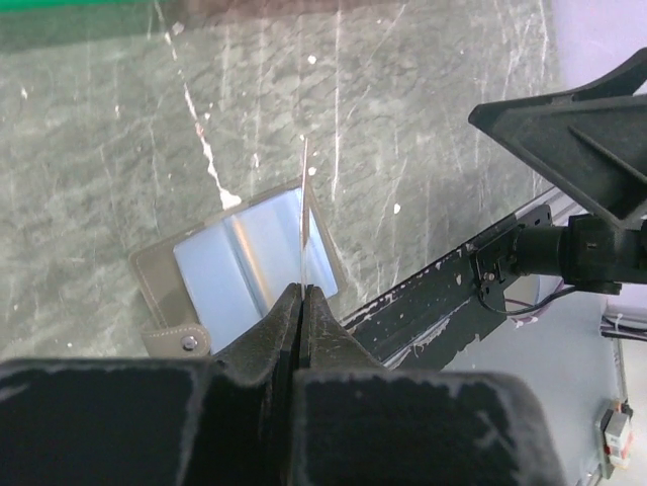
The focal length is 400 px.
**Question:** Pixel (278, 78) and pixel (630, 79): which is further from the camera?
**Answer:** pixel (278, 78)

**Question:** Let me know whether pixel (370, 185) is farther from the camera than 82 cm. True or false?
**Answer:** false

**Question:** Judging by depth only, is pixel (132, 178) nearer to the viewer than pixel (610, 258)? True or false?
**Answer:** true

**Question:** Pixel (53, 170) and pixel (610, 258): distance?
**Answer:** 49.2 cm

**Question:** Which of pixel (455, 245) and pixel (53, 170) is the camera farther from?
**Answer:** pixel (455, 245)

